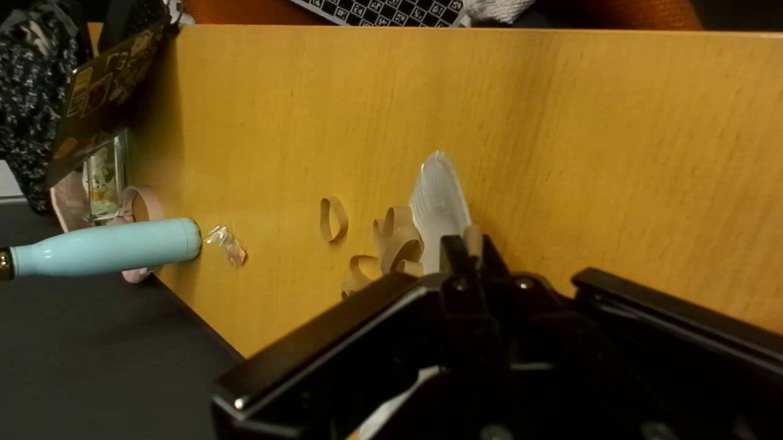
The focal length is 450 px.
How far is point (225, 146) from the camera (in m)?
0.630
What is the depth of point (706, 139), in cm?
25.6
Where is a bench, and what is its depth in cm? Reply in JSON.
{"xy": [581, 153], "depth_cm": 30.5}
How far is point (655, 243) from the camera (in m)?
0.280
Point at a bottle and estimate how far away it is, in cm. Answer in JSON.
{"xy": [111, 247], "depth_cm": 61.4}
